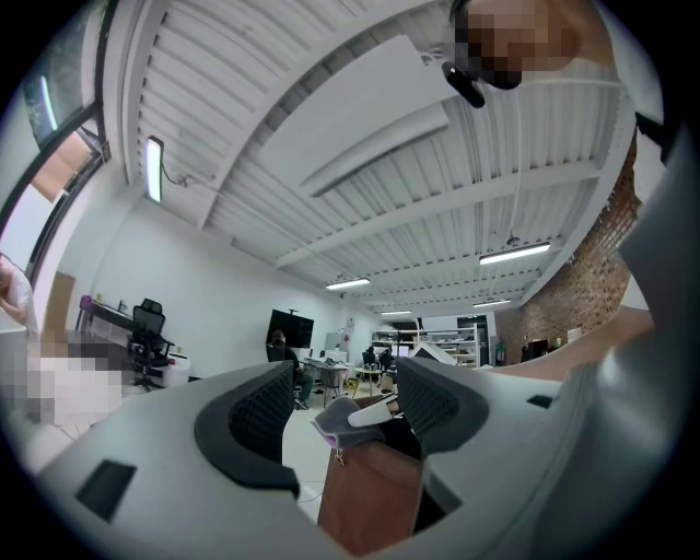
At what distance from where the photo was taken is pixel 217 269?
2.678 m

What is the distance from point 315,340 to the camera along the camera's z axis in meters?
4.437

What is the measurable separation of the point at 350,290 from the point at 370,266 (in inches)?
63.24

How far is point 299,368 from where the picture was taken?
2.534 metres

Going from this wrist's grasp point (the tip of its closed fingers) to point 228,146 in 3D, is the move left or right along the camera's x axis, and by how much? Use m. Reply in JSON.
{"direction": "left", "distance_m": 1.347}

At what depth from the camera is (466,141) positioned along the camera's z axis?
1.081 m

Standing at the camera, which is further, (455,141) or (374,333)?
(374,333)

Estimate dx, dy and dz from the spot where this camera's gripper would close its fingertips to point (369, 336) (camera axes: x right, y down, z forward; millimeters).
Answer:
(665, 1840, 4869)

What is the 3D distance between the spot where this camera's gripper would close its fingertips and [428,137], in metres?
1.509

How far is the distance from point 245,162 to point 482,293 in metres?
5.796

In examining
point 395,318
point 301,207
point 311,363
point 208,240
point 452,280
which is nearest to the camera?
point 301,207

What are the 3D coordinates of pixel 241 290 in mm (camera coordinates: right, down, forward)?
(-2187, 288, 3028)

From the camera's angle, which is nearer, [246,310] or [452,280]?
[246,310]

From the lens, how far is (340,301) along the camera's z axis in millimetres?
5481

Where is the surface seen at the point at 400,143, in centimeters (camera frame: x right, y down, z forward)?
(40.5, -101.4, 102.2)

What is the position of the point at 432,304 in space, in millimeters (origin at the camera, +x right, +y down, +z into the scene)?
(2449, 817, 4403)

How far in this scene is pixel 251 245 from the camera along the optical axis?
332.6 centimetres

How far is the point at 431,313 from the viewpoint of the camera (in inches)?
173.17

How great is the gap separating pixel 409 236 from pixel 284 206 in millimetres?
1999

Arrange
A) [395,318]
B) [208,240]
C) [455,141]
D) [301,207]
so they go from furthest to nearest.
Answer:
[395,318] → [208,240] → [301,207] → [455,141]

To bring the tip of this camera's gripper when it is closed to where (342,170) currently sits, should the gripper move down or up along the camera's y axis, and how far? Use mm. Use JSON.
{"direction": "up", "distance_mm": 1007}

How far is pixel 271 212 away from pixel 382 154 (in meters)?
1.906

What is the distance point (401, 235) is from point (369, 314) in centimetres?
328.0

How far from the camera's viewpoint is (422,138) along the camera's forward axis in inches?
37.81

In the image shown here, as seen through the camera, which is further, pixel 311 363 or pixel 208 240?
pixel 311 363

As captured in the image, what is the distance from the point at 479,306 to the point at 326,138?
5.071 metres

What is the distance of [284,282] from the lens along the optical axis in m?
3.968
